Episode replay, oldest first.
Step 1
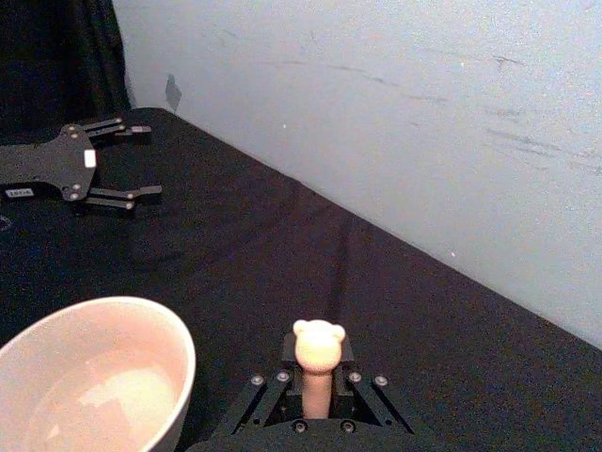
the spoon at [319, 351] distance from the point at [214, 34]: 22.5 inches
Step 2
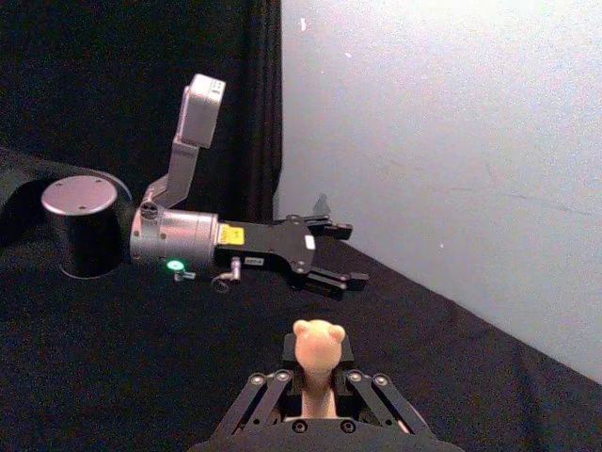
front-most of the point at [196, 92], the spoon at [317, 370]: the spoon at [317, 370]
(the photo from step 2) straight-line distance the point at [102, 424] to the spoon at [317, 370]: 10.5 inches
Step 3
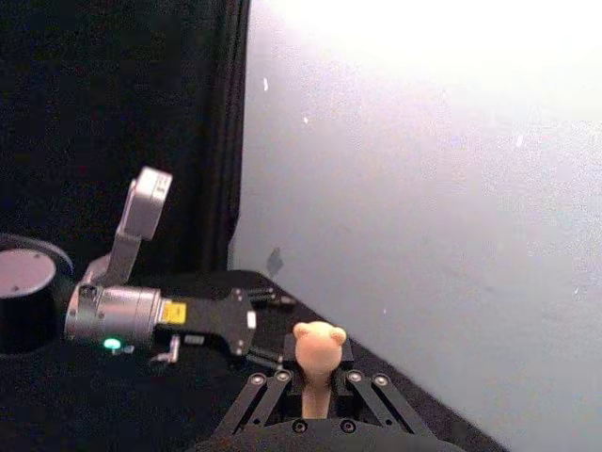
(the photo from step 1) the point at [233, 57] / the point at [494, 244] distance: 17.7 inches
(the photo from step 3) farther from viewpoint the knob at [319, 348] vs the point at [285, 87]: the point at [285, 87]
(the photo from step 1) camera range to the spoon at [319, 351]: 5.5 inches
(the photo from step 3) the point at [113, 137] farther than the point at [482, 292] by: 14.4 inches
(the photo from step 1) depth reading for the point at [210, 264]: 16.4 inches
